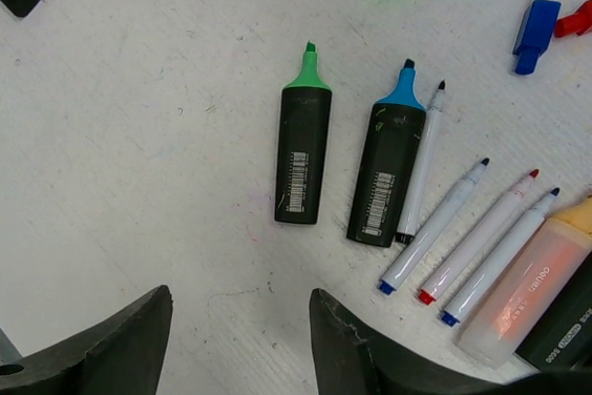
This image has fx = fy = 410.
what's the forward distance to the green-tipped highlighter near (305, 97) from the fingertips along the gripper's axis 0.121 metres
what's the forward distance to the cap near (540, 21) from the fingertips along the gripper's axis 0.135 metres
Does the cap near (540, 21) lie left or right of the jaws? right
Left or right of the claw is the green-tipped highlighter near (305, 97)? right
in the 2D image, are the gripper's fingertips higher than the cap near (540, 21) no
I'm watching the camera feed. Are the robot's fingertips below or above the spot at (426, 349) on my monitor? above
